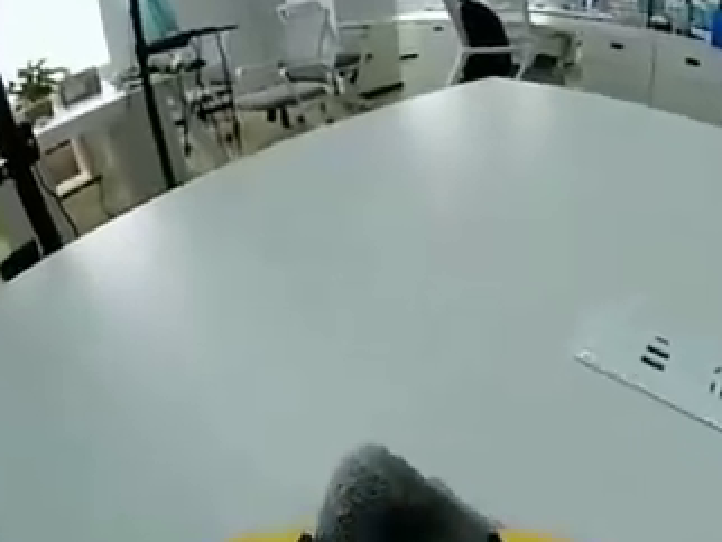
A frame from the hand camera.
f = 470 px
What's the distance from my viewpoint to pixel (608,511)? [mm] Number only.
147
Camera-to-pixel (75,366) range? [mm] Number only.
265
Which of the two, pixel (75,164) or pixel (593,350), is further from the camera?
pixel (75,164)
Find the depth of pixel (202,148). [mm] Number only.
2828
Report the depth value at pixel (142,307). [mm] Number only.
310
Pixel (142,307) is how far from pixel (149,97)? [mm] Number only.
1490
